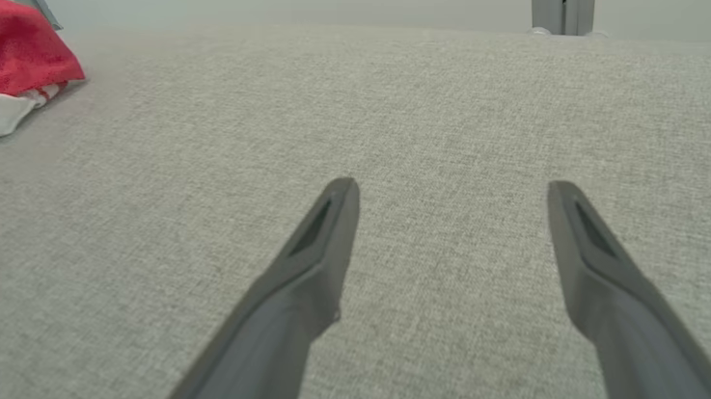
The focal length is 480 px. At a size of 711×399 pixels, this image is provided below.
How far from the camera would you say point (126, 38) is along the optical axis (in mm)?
418

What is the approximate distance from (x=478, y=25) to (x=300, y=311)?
585mm

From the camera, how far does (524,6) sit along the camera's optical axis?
543 millimetres

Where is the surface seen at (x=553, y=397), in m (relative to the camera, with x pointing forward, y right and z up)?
(0.117, 0.049, -0.049)

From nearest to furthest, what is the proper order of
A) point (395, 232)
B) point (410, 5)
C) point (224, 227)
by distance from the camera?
point (395, 232) < point (224, 227) < point (410, 5)

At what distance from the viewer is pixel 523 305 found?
0.449ft

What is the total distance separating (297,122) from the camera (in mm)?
243

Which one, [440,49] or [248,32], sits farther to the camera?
[248,32]

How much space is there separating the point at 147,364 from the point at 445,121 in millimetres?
144

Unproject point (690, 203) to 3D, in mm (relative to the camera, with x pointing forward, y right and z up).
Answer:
(147, 113, -2)

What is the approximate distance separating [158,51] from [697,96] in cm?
35.4

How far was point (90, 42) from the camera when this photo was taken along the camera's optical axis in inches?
16.80

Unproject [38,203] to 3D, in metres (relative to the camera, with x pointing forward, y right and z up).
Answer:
(0.242, -0.143, -0.001)

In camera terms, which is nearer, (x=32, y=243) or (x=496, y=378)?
(x=496, y=378)

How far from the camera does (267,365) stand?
71 millimetres

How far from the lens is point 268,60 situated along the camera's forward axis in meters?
0.319

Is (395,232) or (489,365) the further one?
(395,232)

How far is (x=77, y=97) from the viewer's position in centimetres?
33.1

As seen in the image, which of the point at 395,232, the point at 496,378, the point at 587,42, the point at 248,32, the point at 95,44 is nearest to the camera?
the point at 496,378

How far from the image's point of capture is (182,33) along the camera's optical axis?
400mm

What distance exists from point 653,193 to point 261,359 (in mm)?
144

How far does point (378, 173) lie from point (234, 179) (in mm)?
64

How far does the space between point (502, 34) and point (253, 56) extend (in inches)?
6.58
